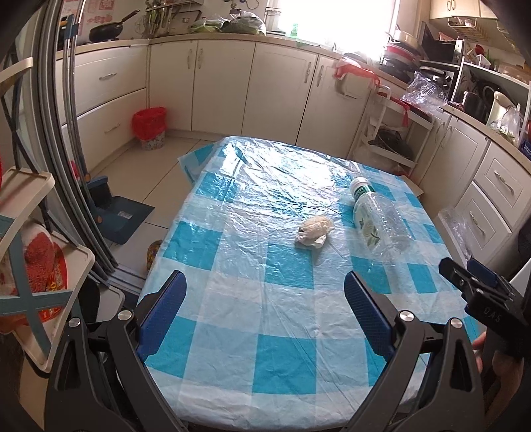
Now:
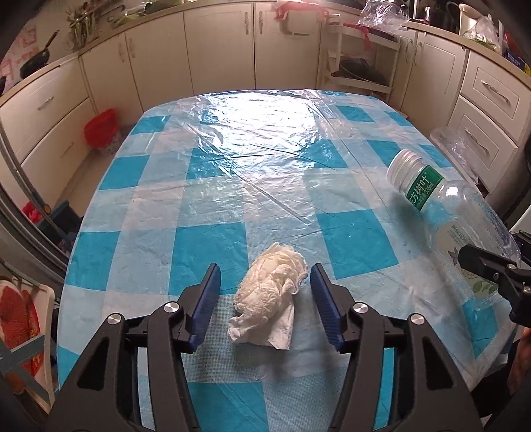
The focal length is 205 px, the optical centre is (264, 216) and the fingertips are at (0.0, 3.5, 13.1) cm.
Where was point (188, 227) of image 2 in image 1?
[276, 244]
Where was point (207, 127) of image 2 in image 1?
[282, 175]
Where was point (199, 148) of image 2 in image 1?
[278, 190]
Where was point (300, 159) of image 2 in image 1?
[344, 219]
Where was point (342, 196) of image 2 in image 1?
[365, 247]
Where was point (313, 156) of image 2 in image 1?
[351, 219]
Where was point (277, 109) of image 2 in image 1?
[330, 175]
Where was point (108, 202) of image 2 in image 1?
[206, 206]
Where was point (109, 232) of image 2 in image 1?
[211, 230]
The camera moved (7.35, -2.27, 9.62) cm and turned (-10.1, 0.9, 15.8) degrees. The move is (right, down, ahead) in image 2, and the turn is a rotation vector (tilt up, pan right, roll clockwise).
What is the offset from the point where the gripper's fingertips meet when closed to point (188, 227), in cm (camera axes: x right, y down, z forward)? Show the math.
In image 1: (276, 244)
Lens distortion: small
Without the rotation = (276, 244) rotated by (10.1, -0.9, -15.8) degrees = (275, 204)
Shift in x = 275 - 188 = 87 px
Pixels from centre = 275 - 264 = 11 px
Depth = (focal length * move right - pixels from centre * move ahead) / shift = (205 * 7.35 - 11 * 9.62) / 87 = (1506.75 - 105.82) / 87 = 1400.93 / 87 = 16.1 cm
Right of the camera: about -6.3 cm
Down from the camera: about 1.0 cm
Offset = (right, down, depth) - fingertips = (-6.3, 1.0, 16.1) - (0.0, 3.5, 13.1) = (-6.3, -2.5, 3.0) cm
Between the fingers? no
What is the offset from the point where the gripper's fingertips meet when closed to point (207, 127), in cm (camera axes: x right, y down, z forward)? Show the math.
In image 1: (282, 175)
Lens distortion: too large to triangulate
Depth by eye: about 24.9 cm
Right of the camera: about -7.5 cm
Down from the camera: about -11.8 cm
Offset = (right, down, depth) - fingertips = (-7.5, -11.8, 24.9) - (0.0, 3.5, 13.1) = (-7.5, -15.3, 11.8) cm
Between the fingers? no
